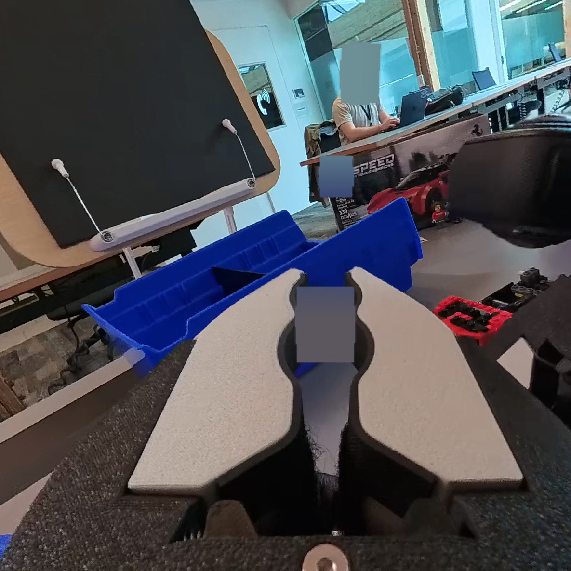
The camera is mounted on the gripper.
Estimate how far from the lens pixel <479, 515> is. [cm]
5.5 cm
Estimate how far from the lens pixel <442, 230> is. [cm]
58.7 cm
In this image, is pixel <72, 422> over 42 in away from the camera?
No
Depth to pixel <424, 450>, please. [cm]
6.5 cm
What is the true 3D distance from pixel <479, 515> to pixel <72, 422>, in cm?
46.3 cm
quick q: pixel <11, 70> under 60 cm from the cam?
Yes
